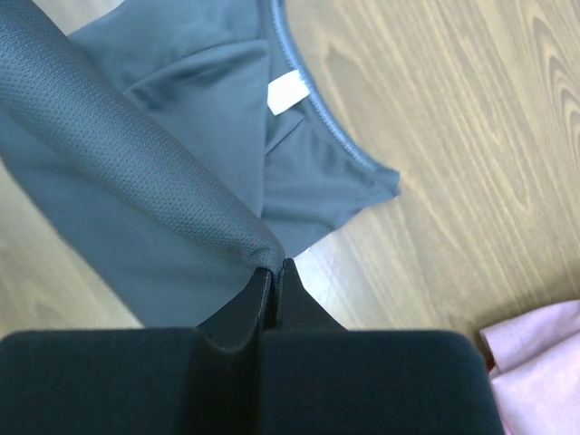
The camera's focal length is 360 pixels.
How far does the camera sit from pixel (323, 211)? Roughly 28.0 centimetres.
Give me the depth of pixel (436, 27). Roughly 28.2 centimetres.
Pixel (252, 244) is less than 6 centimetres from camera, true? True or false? False.
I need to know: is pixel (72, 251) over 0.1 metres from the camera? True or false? True.
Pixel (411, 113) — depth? Roughly 28.5 centimetres.
